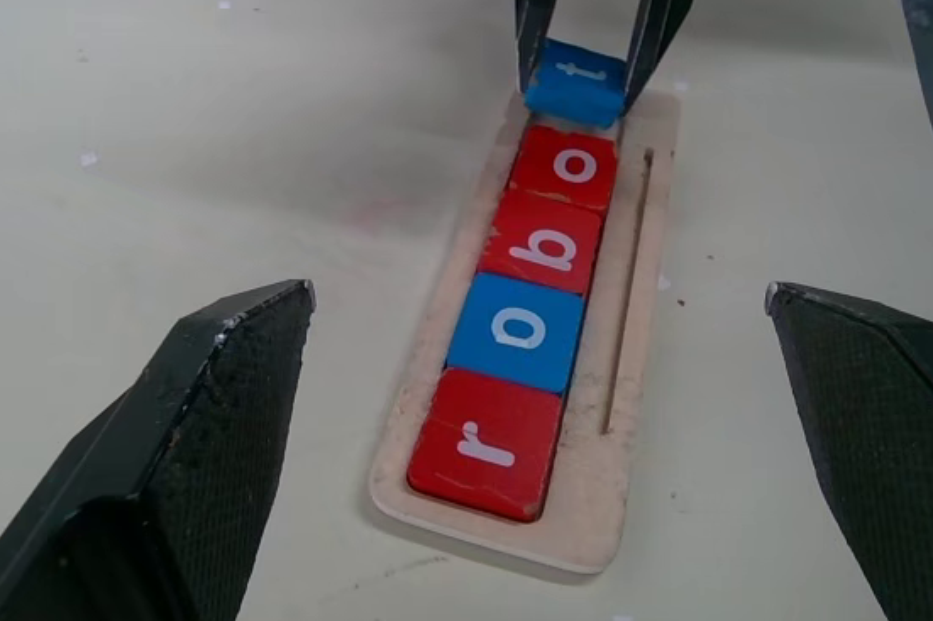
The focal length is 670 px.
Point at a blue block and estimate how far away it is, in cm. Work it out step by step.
Pixel: (517, 332)
Edges: (459, 316), (575, 346)
Span in the image = sqrt((575 - 459)^2 + (346 - 316)^2) = 120 px
True span ≈ 2.9 cm
Depth = focal length * true span / span in the image = 670 * 2.9 / 120 = 16.2 cm
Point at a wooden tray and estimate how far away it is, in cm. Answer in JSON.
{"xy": [576, 532], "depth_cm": 13.9}
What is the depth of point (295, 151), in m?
0.201
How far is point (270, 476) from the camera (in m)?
0.083
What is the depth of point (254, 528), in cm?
7.8
